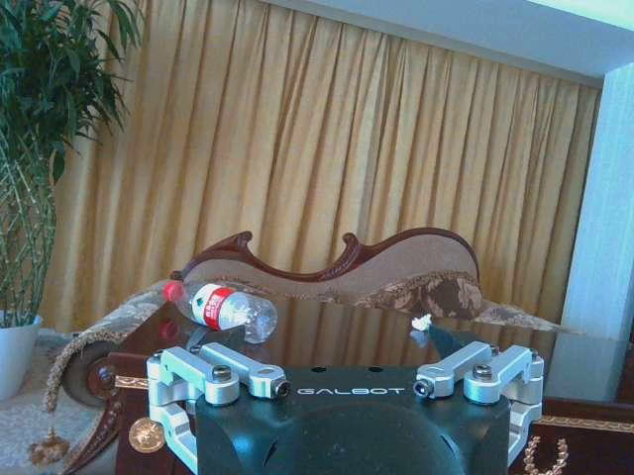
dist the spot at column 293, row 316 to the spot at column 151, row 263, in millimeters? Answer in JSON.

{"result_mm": 2029}

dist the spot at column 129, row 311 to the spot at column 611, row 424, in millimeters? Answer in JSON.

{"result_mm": 1304}

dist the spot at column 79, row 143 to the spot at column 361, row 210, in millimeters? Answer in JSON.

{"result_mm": 1776}

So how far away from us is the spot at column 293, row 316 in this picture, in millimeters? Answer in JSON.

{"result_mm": 755}

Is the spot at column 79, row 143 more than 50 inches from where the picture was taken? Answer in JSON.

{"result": true}

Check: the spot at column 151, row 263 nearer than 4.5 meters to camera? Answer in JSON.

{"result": true}

